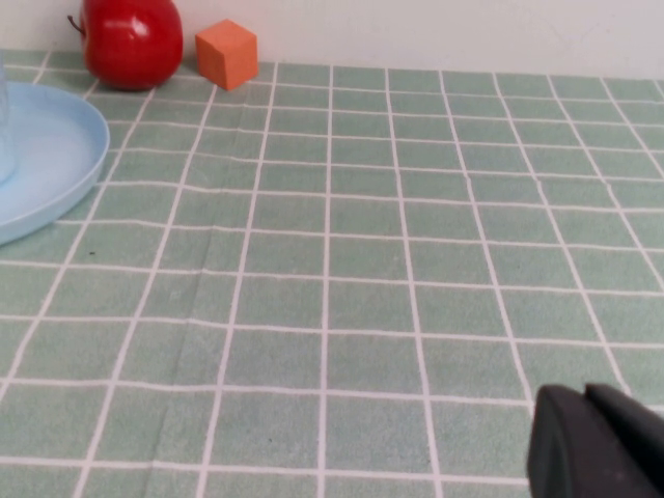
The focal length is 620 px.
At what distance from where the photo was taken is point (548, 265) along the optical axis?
0.384m

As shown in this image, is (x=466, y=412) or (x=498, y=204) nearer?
(x=466, y=412)

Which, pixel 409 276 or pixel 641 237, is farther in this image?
pixel 641 237

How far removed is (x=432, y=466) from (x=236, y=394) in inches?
3.71

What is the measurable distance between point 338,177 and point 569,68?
0.292 meters

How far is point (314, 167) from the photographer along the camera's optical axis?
0.451 m

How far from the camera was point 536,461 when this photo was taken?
111mm

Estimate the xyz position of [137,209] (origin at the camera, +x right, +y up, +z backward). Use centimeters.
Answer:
(-11.8, 3.0, -39.8)

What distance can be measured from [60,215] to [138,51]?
6.52 inches

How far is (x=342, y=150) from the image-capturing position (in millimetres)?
472

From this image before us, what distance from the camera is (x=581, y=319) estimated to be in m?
0.350

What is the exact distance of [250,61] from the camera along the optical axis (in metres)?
0.539

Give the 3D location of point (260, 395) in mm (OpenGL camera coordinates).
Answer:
(-30, -66, -295)

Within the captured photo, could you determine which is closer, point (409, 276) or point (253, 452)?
point (253, 452)

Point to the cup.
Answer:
(5, 125)

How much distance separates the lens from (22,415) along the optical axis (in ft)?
0.916

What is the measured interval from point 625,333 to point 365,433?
16.1 cm

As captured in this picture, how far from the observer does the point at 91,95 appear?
50.9 centimetres
